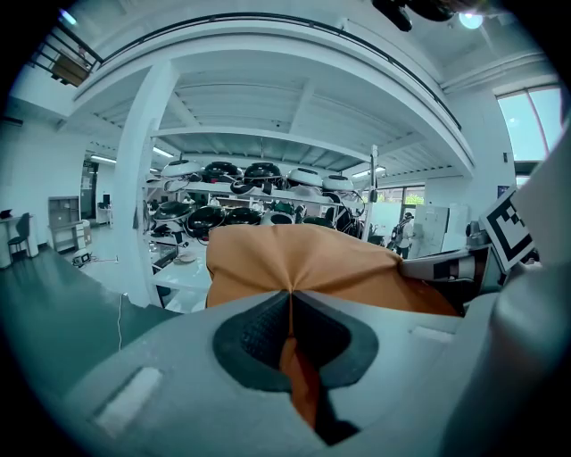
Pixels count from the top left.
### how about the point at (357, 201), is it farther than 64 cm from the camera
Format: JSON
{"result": true}

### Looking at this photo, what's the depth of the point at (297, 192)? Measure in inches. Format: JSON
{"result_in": 35.8}

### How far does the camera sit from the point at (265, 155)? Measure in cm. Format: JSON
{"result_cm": 132.9}

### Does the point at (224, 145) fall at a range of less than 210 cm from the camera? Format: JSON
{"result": true}

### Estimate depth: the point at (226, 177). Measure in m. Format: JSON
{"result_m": 0.852}

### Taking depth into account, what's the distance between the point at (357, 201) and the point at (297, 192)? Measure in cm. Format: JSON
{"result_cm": 53.6}

